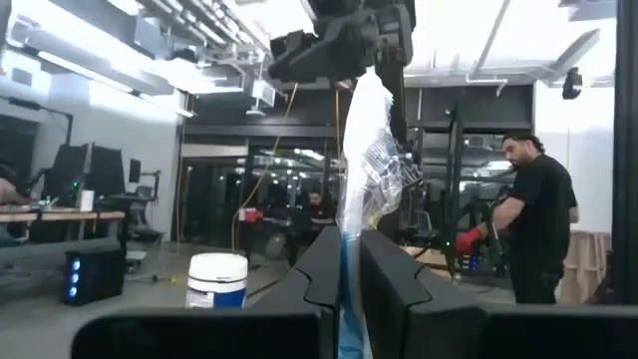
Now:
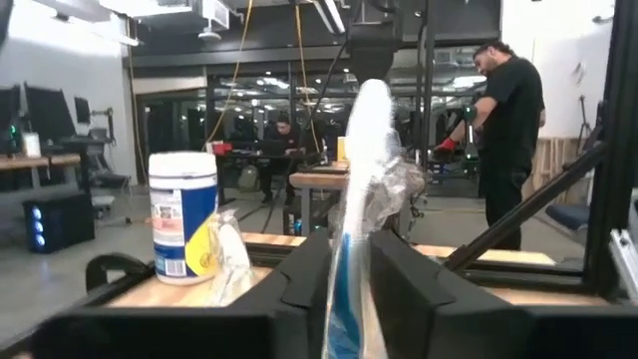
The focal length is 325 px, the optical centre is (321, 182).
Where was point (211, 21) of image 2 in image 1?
[259, 100]
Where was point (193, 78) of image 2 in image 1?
[236, 147]
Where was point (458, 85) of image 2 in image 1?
[492, 167]
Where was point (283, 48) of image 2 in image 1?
[321, 126]
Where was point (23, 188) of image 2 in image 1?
[69, 240]
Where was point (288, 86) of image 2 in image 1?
[323, 158]
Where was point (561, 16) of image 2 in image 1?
[595, 112]
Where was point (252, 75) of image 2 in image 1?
[290, 148]
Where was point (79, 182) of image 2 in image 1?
[118, 236]
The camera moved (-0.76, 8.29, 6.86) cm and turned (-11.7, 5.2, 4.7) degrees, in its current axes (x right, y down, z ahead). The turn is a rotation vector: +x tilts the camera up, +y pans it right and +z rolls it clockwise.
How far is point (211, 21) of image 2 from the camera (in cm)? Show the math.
In image 1: (259, 100)
Lens distortion: small
With the camera's turn undone = (259, 100) rotated by (11.7, -5.2, -4.7) degrees = (212, 29)
Disparity in y = 29 - 21 = 8 px, too small to triangulate
Depth ≈ 441.1 cm
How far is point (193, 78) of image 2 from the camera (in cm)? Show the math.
In image 1: (236, 147)
Lens distortion: small
With the camera's turn undone = (236, 147) rotated by (11.7, -5.2, -4.7) degrees = (193, 84)
Disparity in y = 84 - 78 = 6 px, too small to triangulate
Depth ≈ 484.9 cm
